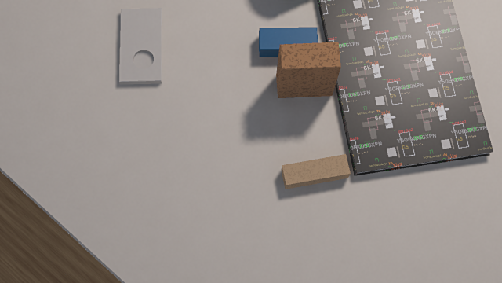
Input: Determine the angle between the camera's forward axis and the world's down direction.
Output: about 19°
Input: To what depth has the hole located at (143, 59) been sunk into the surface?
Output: about 0.5cm
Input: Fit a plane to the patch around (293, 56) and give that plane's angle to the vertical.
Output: about 90°
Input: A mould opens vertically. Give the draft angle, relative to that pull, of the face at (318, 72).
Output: about 0°
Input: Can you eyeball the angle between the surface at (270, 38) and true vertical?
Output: about 90°
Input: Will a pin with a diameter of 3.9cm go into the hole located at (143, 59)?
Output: no
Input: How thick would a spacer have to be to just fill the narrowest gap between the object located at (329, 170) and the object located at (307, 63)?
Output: about 7.6cm
